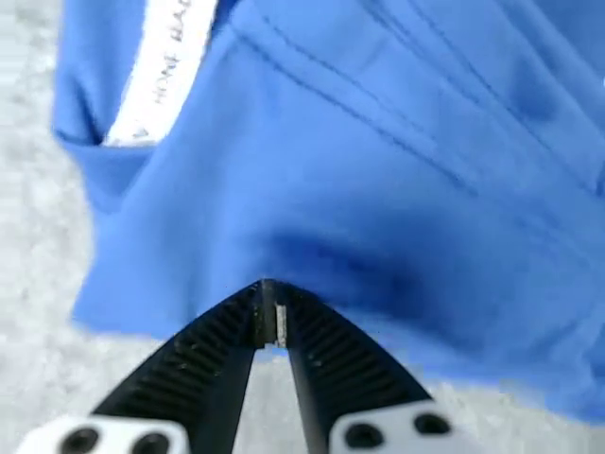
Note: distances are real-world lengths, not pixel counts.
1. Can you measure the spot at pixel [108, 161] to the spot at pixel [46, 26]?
roughly 0.037 m
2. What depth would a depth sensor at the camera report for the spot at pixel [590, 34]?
That's 0.108 m.
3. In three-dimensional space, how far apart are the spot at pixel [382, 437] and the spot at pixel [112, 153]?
I get 0.092 m.
